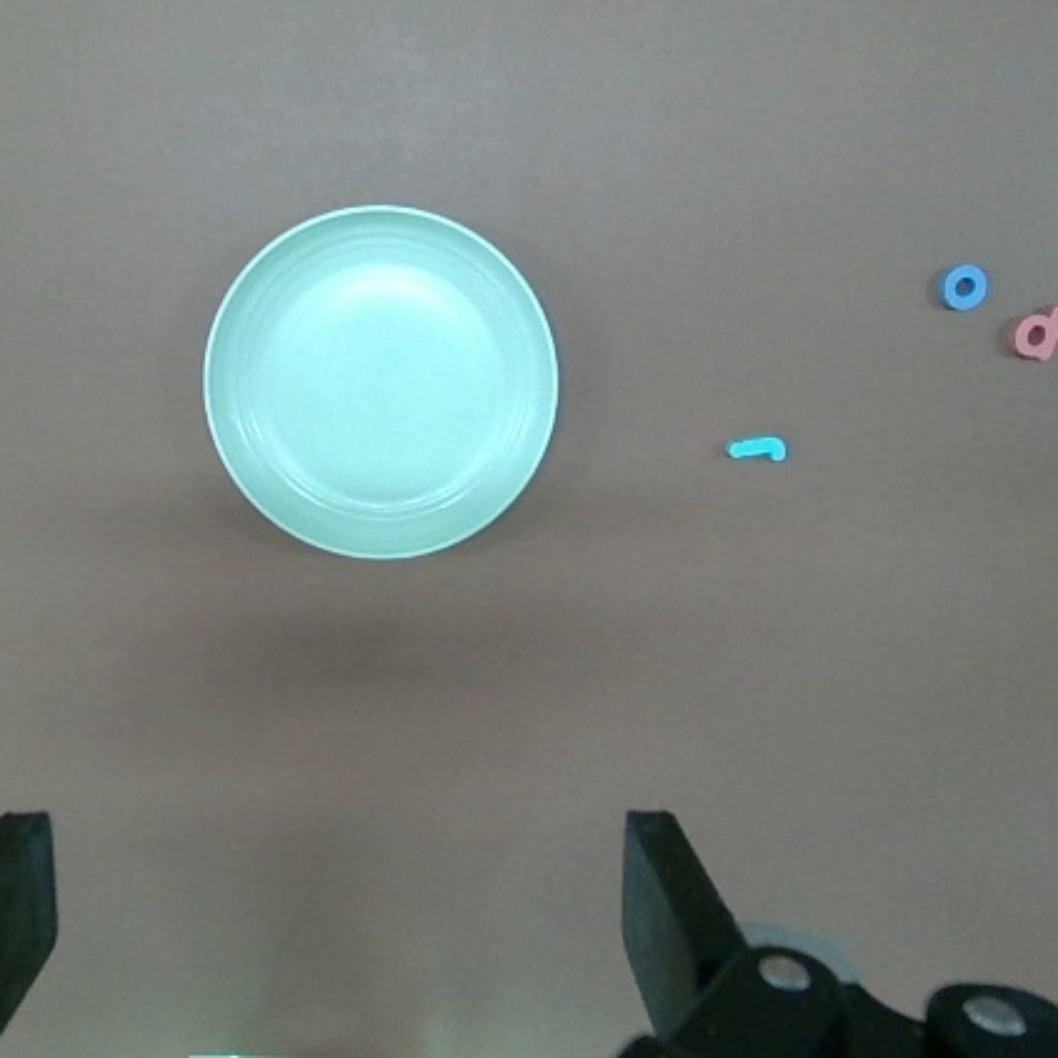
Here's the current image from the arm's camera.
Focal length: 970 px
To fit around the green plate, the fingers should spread 195 mm.
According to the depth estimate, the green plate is 556 mm from the camera.
